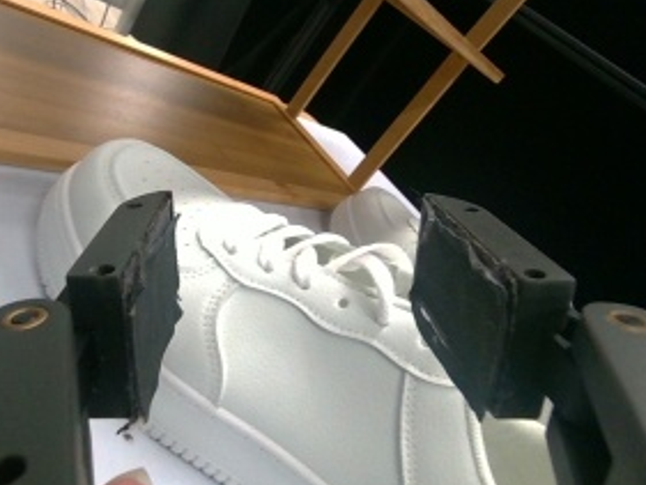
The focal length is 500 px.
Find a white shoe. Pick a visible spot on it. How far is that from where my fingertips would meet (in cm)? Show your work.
Where the fingertips would meet: at (311, 248), depth: about 11.2 cm
White shoe: at (309, 405), depth: about 18.4 cm
Forward = object depth - fingertip depth = 18.4 - 11.2 = 7.2 cm
Right of the fingertips: about 0.6 cm
Down from the fingertips: about 5.9 cm
Total distance = sqrt(forward^2 + right^2 + down^2) = sqrt(7.2^2 + 0.6^2 + 5.9^2) = 9.3 cm
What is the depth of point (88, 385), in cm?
7.7
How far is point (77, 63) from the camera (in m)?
0.397
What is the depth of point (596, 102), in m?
1.134
